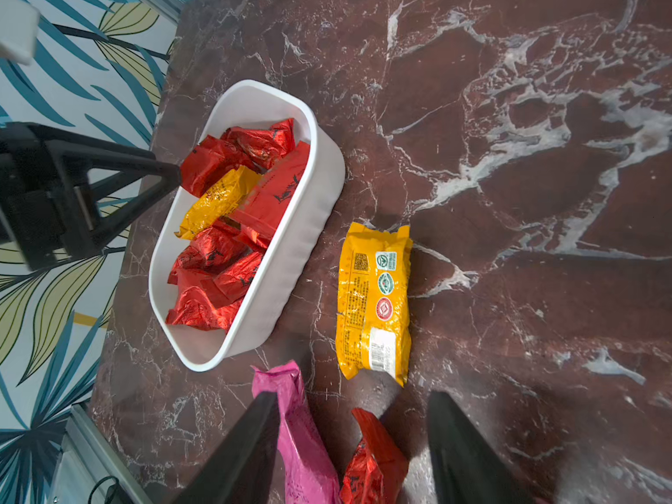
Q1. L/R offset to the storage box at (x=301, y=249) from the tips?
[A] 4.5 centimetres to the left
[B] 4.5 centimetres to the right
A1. [A]

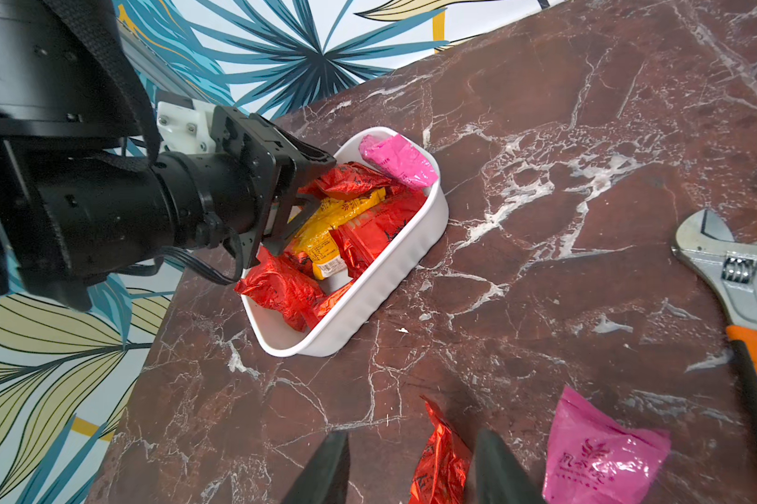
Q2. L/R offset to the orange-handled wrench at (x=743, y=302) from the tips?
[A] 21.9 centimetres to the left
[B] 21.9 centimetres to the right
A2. [B]

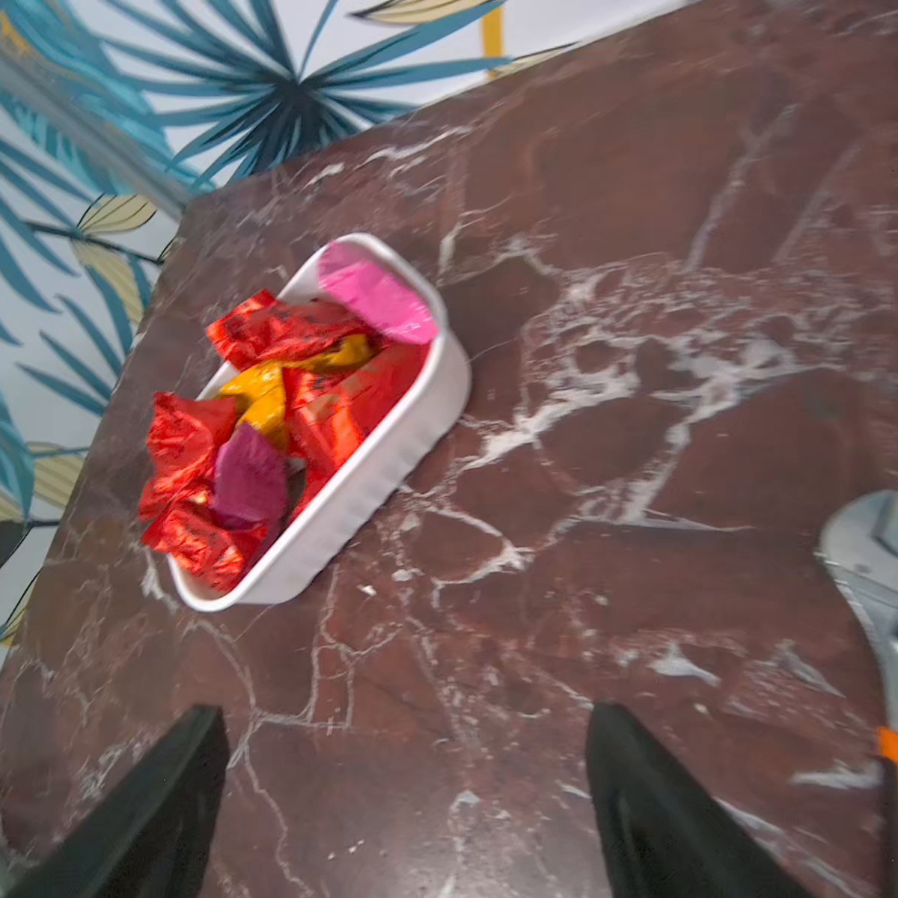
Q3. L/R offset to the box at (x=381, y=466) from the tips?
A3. 1.4 centimetres to the left.

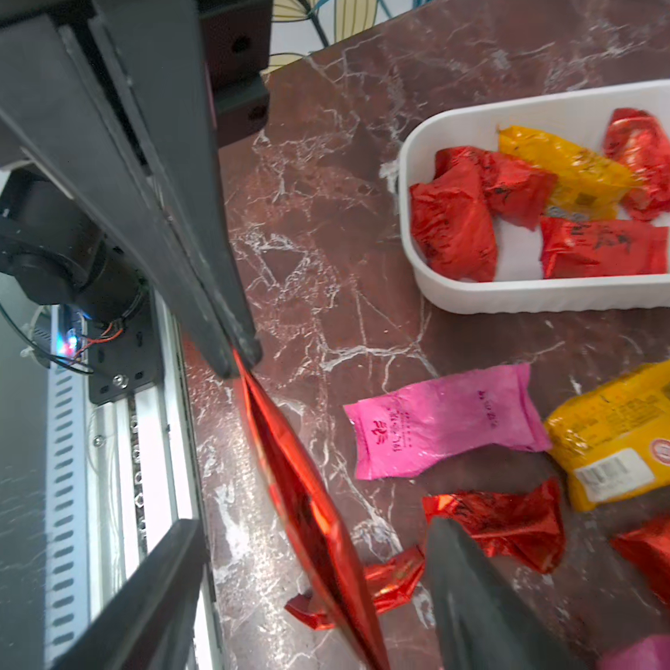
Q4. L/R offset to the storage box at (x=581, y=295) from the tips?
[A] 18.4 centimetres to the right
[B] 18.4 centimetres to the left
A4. [A]

